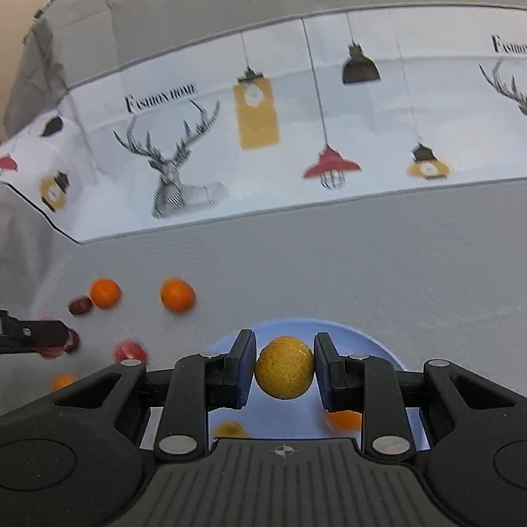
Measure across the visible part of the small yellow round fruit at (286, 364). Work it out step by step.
Actual size ~ 2.3 cm
Edge pixels: (271, 396), (299, 339)
Apparent size = sqrt((299 - 271)**2 + (396 - 339)**2) = 64 px
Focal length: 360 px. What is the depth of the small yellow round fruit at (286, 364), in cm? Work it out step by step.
Depth = focal length * actual size / apparent size = 360 * 2.3 / 64 = 12.9 cm
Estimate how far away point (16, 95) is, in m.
0.59
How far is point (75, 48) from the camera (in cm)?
49.1
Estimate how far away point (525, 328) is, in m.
0.27
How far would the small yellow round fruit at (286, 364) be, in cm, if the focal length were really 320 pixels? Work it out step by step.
Depth = focal length * actual size / apparent size = 320 * 2.3 / 64 = 11.5 cm
